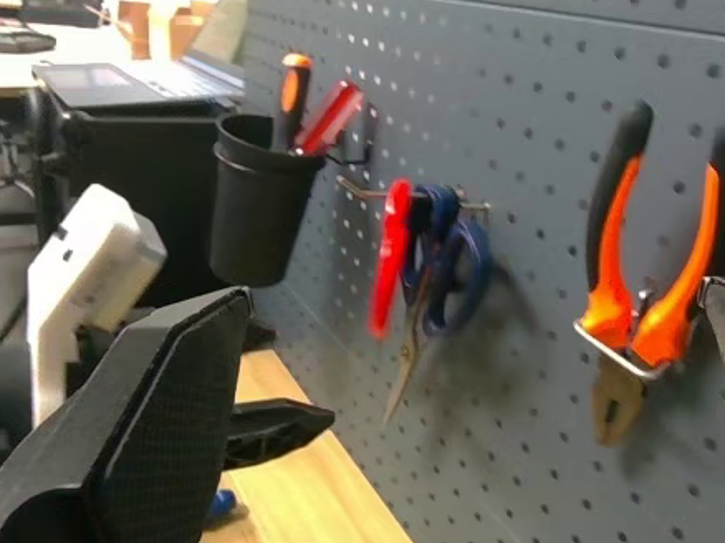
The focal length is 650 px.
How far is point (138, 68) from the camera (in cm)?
113.1
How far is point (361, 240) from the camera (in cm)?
50.5
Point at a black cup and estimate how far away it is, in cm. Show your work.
Location: (264, 184)
Endpoints: (215, 195), (304, 208)
Size in pixels = sqrt((304 - 215)**2 + (208 - 195)**2) = 90 px
Actual size ~ 6.6 cm
Distance from the camera = focal length * actual size / size in pixels = 650 * 6.6 / 90 = 47.7 cm
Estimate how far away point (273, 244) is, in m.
0.484
